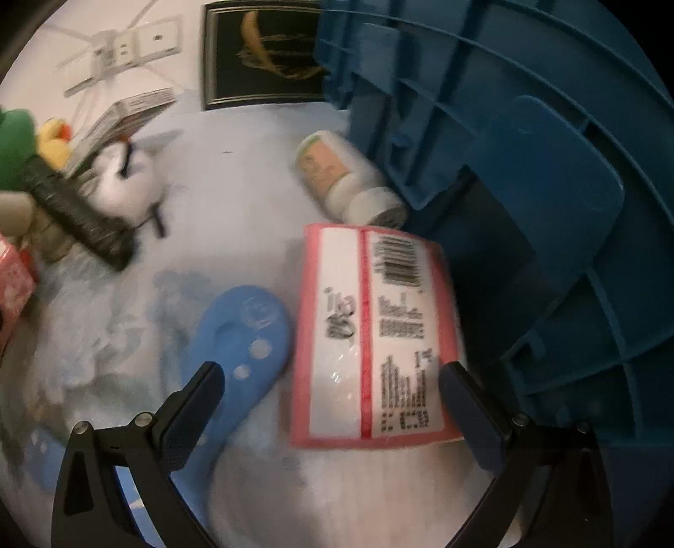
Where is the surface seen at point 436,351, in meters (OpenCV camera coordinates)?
(0.049, 0.029, 0.113)

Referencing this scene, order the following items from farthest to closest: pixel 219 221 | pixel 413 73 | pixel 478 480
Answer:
1. pixel 219 221
2. pixel 478 480
3. pixel 413 73

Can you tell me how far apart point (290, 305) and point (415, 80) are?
149mm

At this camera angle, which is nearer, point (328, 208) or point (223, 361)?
point (223, 361)

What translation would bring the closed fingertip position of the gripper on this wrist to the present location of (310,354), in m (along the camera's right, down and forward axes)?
(-0.010, -0.010, -0.024)

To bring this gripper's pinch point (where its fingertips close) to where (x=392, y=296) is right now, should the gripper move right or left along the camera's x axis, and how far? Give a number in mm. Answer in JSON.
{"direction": "right", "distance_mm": 28}

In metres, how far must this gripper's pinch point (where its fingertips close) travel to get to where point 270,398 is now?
0.046

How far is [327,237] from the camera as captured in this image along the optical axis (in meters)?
0.135

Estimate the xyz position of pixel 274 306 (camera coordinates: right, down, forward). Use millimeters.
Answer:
(-33, 10, 149)

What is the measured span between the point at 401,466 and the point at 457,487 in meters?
0.051

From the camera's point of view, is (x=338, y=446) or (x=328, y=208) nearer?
(x=338, y=446)

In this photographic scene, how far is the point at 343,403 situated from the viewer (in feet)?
0.314

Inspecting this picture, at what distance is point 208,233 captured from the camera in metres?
0.186

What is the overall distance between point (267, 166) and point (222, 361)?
0.196m

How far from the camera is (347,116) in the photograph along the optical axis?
1.092ft

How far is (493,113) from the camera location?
6.1cm

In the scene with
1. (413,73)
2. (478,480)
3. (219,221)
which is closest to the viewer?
(413,73)

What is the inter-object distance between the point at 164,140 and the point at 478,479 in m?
0.476

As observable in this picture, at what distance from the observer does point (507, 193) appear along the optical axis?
0.230 feet

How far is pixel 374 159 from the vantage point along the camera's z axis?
0.182 meters

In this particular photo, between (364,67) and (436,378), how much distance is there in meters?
0.176

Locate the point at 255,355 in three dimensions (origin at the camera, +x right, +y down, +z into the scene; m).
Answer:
(-0.042, 0.036, 0.135)

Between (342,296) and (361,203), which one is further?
(361,203)

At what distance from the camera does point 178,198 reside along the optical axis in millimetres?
199

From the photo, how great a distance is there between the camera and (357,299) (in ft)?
0.392

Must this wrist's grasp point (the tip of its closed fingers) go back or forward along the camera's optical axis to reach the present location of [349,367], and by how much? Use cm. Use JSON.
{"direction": "back", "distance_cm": 2.6}

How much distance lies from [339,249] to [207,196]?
15.1cm
